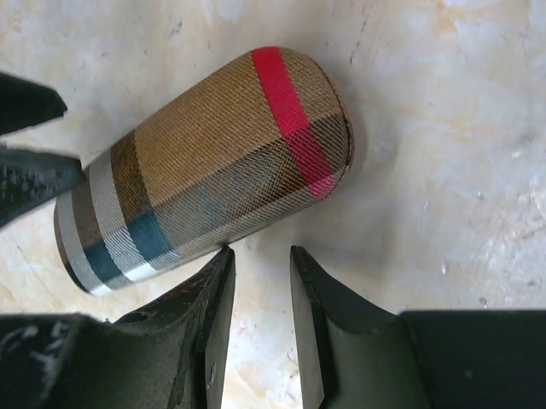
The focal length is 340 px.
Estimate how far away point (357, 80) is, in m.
0.129
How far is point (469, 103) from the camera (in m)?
0.116
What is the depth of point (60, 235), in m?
0.157
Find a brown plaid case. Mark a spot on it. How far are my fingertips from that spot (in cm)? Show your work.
Where the fingertips would meet: at (264, 252), depth: about 14.9 cm
Brown plaid case: at (251, 146), depth: about 11.2 cm
Ahead = object depth - fingertip depth = 11.2 - 14.9 = -3.7 cm
Right of the fingertips: about -0.4 cm
Down from the fingertips: about -4.0 cm
Total distance = sqrt(ahead^2 + right^2 + down^2) = sqrt((-3.7)^2 + (-0.4)^2 + (-4.0)^2) = 5.5 cm
